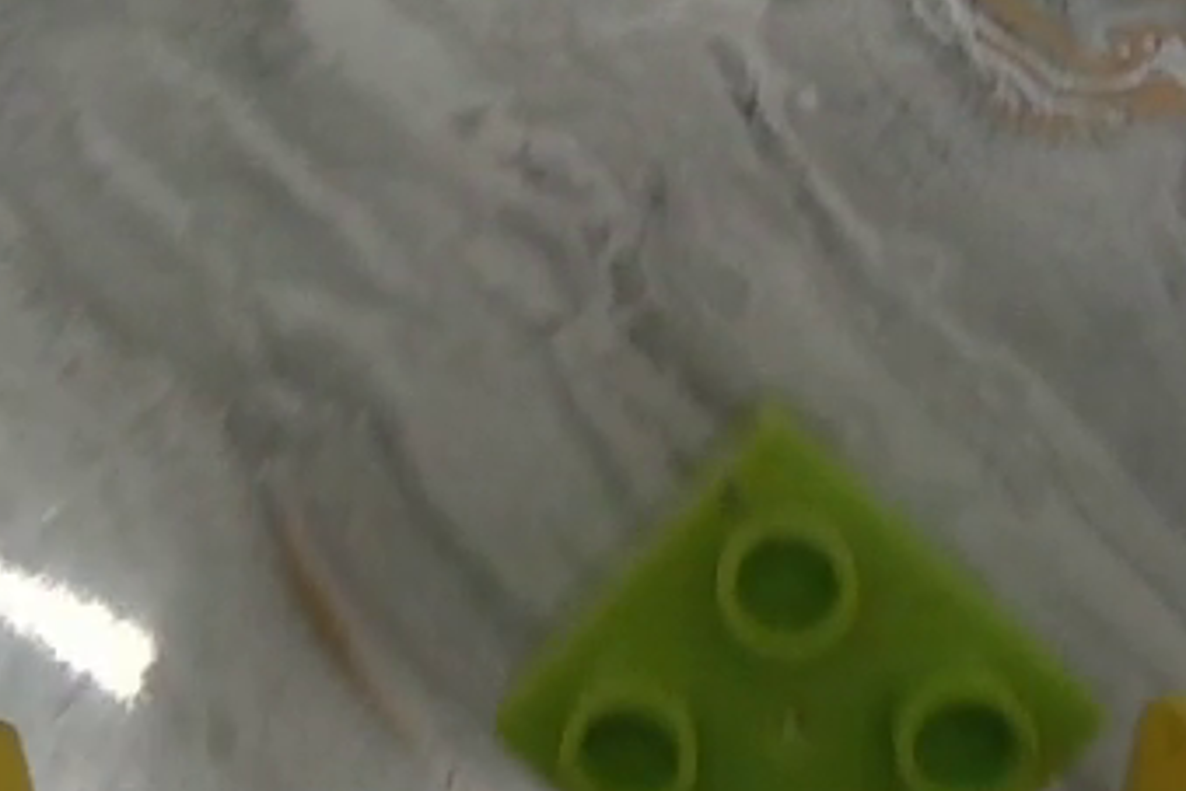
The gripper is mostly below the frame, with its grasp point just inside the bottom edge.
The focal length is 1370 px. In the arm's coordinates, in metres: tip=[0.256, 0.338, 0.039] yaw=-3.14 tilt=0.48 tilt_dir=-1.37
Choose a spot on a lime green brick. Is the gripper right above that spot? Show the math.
Lime green brick: pixel (795, 712)
Going straight down, the gripper lands at: (581, 767)
Error right in the picture ≈ 0.015 m
Error up in the picture ≈ 0.003 m
Picture right, in the arm's axes = (cos(yaw), sin(yaw)) = (cos(-3.14), sin(-3.14)) = (-1.000, -0.002)
Picture up, in the arm's axes = (-sin(yaw), cos(yaw)) = (0.002, -1.000)
Move = error right × picture right + error up × picture up = 0.015 × (-1.000, -0.002) + 0.003 × (0.002, -1.000) = (-0.015, -0.003) m
Target = tip + move = (0.256, 0.338) + (-0.015, -0.003) = (0.241, 0.335) m
Distance to move = √((-0.015)² + (-0.003)²) = 0.015 m
Lined up (within 0.02 m)? 0.015 < 0.02, so yes
